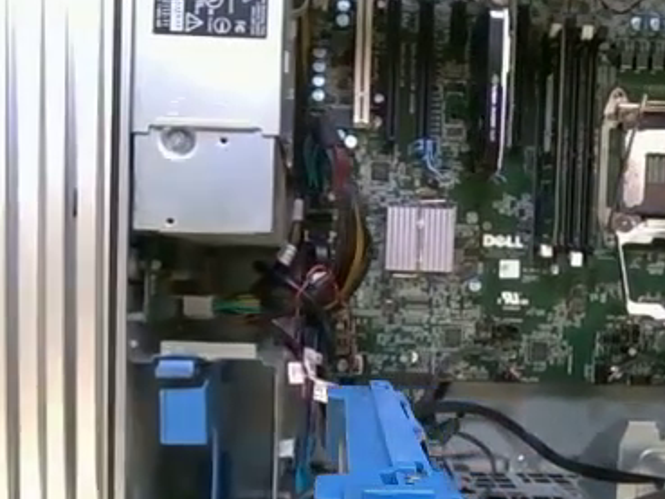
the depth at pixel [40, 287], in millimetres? 496 millimeters
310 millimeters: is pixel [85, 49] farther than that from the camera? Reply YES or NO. YES
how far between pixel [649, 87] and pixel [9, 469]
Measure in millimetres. 509 millimeters
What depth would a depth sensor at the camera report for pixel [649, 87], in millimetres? 482 millimeters
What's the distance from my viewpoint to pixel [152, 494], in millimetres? 370 millimeters
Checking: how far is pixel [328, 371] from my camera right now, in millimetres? 438 millimeters
